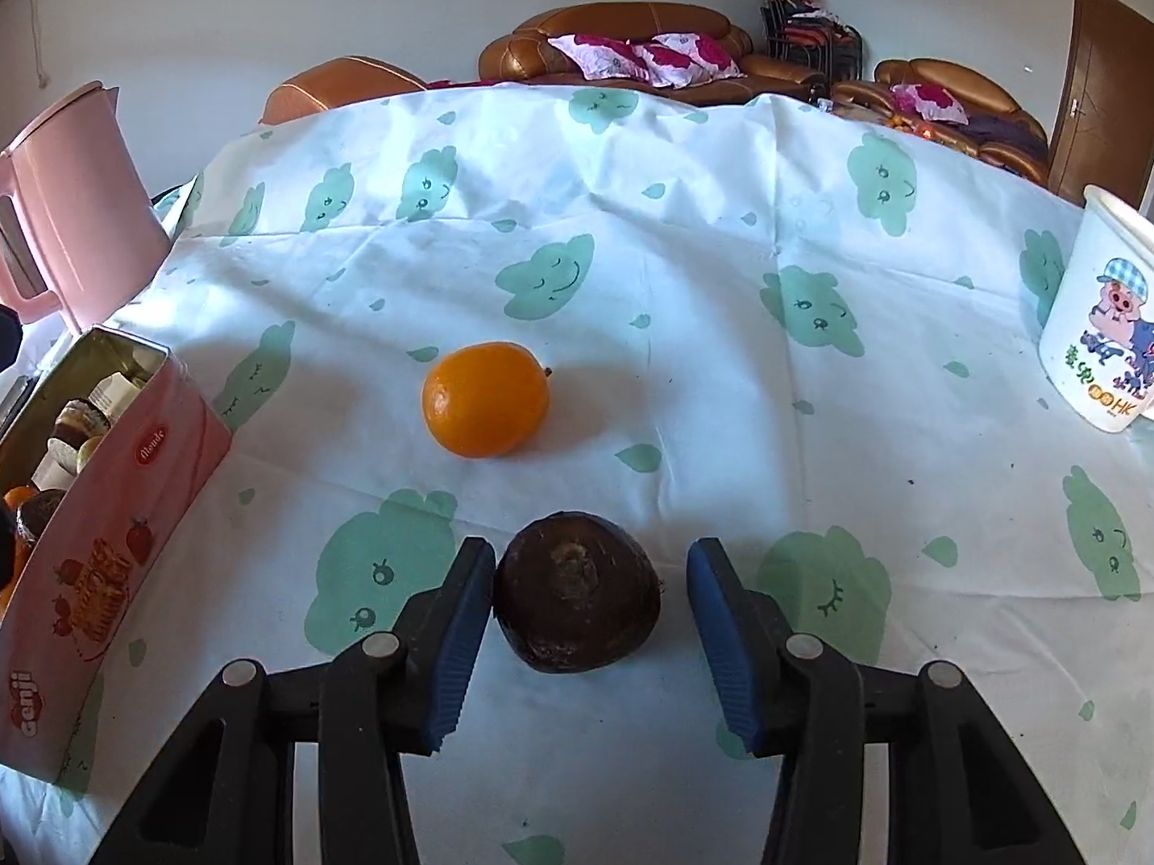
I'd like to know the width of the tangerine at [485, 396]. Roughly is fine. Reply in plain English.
I'd say 4 centimeters.
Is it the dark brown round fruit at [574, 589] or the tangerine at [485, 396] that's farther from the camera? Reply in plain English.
The tangerine sits farther back.
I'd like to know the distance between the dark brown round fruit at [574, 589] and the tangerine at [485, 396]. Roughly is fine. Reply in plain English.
It comes to 6 centimeters.
